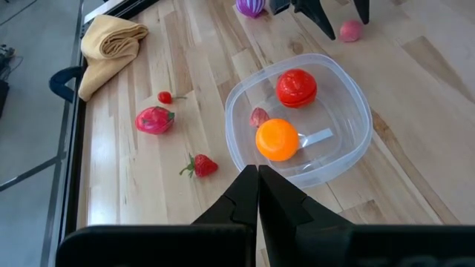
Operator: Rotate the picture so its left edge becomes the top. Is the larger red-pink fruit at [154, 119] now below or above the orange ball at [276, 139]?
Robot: Above.
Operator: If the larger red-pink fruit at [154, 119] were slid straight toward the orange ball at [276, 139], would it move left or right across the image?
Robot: Right.
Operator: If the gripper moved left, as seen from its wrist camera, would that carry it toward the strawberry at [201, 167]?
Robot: Yes.
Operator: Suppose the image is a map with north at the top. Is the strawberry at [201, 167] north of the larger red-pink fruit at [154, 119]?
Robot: No.
